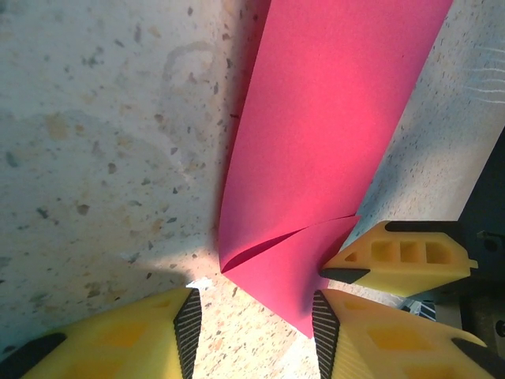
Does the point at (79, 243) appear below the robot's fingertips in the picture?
no
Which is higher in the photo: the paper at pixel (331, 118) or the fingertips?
the paper at pixel (331, 118)
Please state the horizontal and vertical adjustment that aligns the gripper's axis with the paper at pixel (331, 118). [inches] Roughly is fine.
1 to the right / 2 up
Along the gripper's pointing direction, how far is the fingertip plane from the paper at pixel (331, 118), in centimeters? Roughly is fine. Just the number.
4
